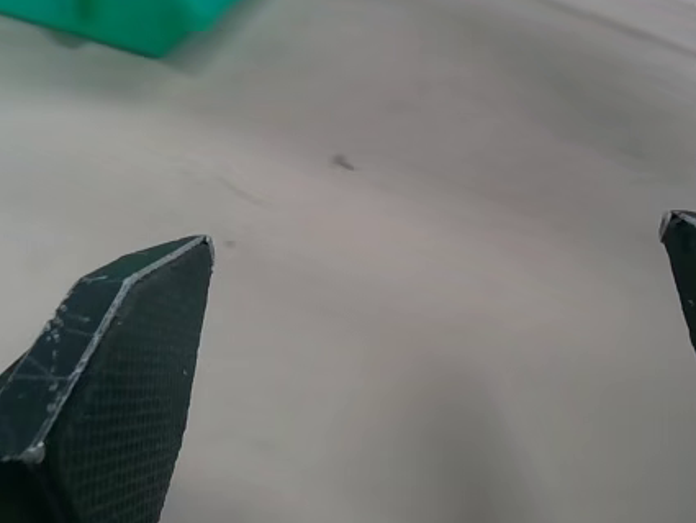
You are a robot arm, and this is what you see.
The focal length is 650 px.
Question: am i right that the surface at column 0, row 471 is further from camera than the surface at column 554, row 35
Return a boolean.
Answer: False

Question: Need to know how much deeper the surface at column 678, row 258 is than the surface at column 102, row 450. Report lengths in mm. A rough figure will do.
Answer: It's 28 mm farther away.

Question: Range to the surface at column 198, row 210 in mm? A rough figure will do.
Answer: The surface at column 198, row 210 sits about 189 mm away.

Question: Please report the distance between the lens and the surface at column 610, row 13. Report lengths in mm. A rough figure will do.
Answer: That's 323 mm.

